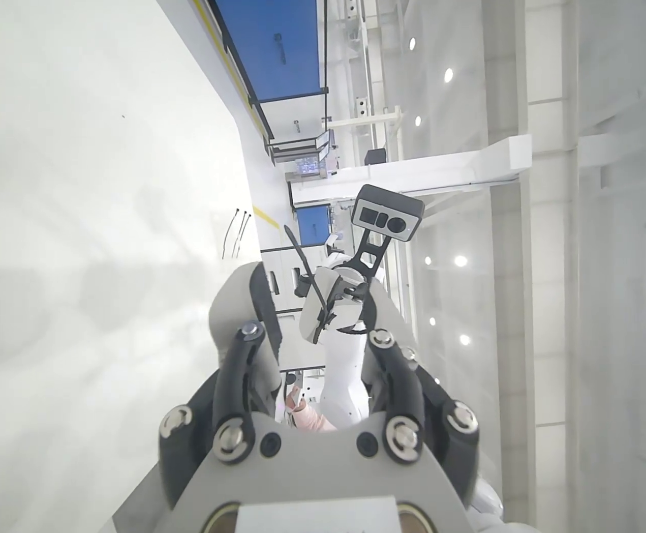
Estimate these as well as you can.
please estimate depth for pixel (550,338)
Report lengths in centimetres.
295.0 centimetres
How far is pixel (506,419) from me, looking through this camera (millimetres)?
3631 millimetres
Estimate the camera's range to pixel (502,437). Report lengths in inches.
144.7 inches
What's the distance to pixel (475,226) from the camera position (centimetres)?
403.2 centimetres
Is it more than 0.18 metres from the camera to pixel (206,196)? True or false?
True
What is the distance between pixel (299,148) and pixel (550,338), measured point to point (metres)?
4.412 metres
